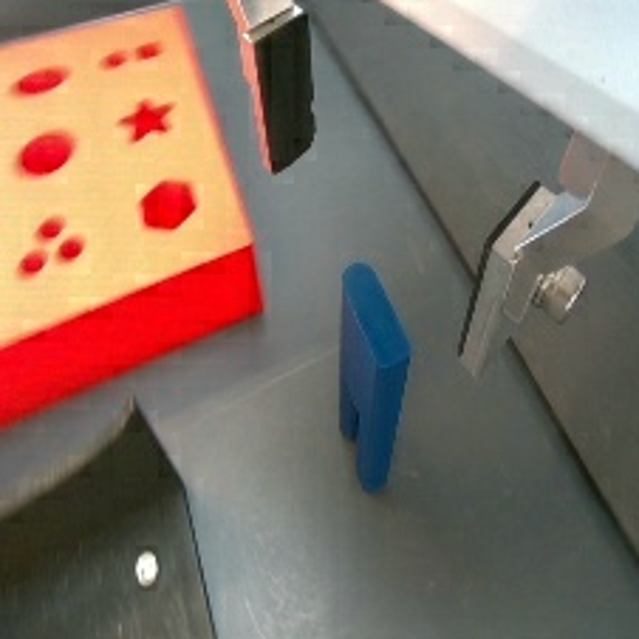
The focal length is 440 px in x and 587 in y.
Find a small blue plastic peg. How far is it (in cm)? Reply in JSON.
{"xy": [371, 371], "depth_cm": 17.2}
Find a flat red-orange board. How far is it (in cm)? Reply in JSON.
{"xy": [125, 298], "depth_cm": 24.0}
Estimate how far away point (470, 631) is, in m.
0.215
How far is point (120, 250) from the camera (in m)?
0.252
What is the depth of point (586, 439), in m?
0.246
